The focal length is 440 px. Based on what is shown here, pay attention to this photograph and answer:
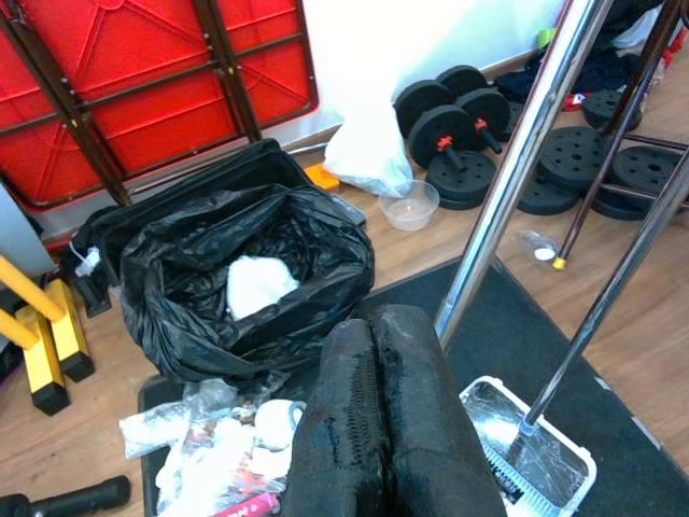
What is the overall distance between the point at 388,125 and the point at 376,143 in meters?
0.056

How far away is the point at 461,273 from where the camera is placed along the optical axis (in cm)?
31.3

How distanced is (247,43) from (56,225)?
0.683m

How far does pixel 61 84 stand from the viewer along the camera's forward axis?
0.882 meters

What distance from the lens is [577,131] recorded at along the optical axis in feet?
4.015

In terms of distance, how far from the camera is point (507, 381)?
2.785ft

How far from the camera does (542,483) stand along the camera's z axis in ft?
2.222

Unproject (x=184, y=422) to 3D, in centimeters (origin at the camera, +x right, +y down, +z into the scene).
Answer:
(-32.5, 32.0, 84.1)

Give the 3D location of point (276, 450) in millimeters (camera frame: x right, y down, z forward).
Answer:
(-135, 346, 779)

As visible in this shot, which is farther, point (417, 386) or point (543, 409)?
point (543, 409)

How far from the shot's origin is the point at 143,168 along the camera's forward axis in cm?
109.1

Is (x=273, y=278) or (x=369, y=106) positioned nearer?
(x=273, y=278)

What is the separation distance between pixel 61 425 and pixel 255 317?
1.659ft

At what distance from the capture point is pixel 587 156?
115.0cm

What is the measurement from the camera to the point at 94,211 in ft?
3.770

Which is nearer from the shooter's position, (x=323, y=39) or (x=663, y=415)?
(x=663, y=415)

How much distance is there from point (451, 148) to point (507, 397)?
68.2cm

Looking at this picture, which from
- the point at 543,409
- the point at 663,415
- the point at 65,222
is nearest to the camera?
the point at 543,409

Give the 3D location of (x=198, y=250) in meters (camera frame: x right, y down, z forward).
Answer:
(-0.324, -0.018, 0.918)

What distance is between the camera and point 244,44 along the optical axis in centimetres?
102.7

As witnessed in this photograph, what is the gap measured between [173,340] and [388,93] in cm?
82.0

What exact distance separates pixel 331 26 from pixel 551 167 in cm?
68.5

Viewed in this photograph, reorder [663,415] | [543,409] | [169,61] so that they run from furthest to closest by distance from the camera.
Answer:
1. [169,61]
2. [663,415]
3. [543,409]
